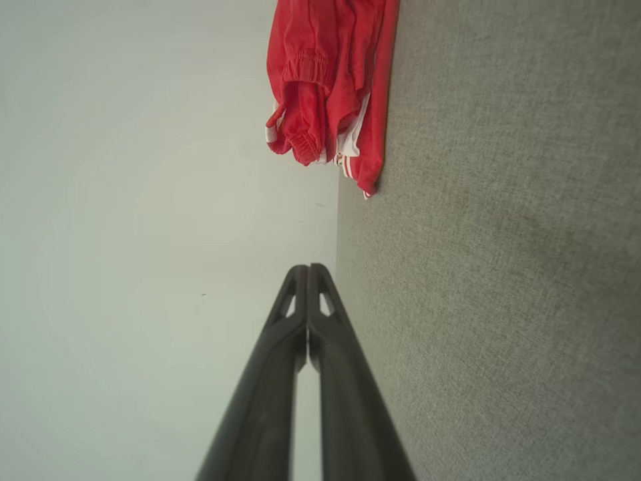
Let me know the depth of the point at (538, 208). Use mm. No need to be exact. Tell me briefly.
116 mm or so.

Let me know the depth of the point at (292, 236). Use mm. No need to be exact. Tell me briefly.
616 mm or so.

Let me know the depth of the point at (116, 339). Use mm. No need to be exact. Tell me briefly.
657 mm or so.

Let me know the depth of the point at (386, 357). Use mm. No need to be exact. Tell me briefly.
243 mm or so.

